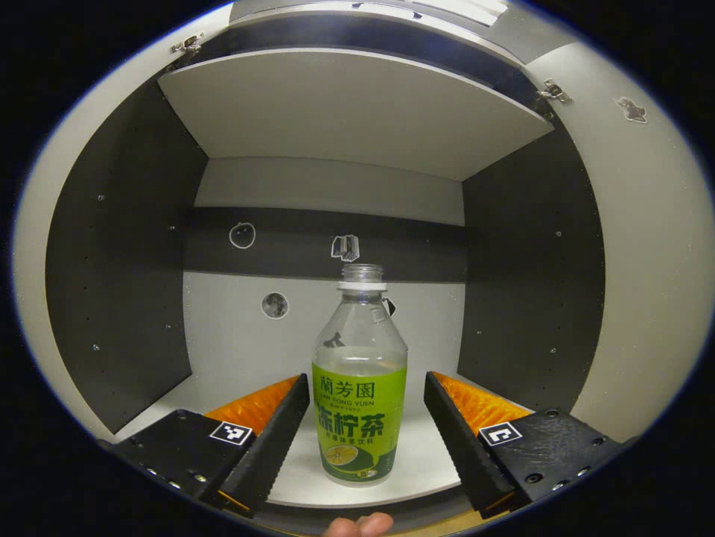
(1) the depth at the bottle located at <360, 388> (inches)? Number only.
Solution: 4.3
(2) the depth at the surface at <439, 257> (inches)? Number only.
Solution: 14.3
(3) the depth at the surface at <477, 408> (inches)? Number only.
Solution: 3.6
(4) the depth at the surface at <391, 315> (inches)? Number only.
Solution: 13.7
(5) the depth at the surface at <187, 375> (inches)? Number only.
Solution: 10.7
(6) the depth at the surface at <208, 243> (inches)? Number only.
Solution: 12.1
